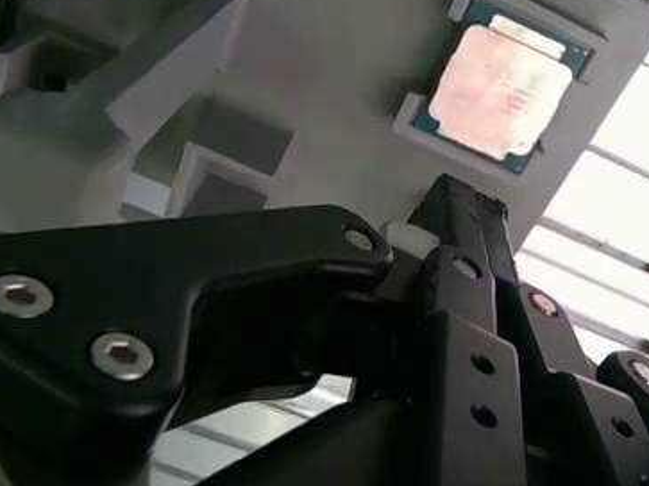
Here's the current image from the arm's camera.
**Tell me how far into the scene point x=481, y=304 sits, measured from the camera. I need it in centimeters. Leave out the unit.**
11.1

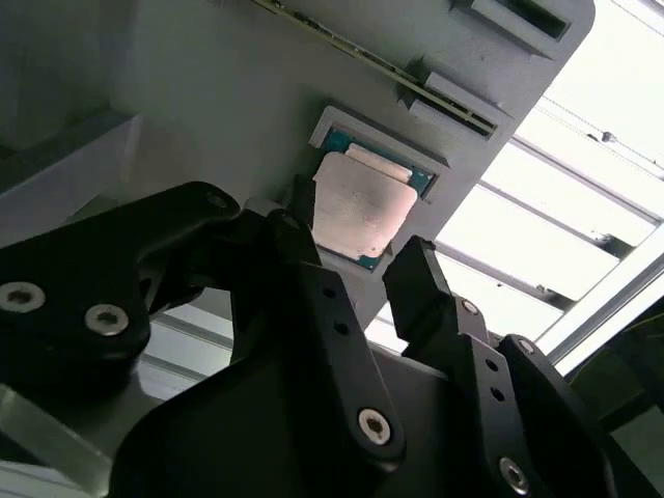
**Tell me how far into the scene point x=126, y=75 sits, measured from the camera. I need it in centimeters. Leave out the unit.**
16.4

